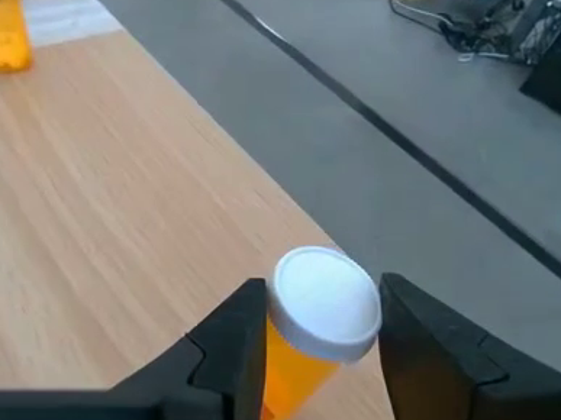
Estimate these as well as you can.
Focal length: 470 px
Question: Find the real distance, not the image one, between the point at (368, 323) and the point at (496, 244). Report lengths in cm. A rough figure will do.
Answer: ~174 centimeters.

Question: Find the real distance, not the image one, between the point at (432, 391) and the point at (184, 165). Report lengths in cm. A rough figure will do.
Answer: ~15 centimeters.

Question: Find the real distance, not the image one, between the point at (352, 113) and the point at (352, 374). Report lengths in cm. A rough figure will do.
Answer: ~191 centimeters.

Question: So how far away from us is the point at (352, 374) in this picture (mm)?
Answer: ~158 millimeters.

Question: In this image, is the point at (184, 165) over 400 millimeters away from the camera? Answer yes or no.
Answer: No.

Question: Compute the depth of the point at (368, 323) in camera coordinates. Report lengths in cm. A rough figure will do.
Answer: ~10 centimeters.

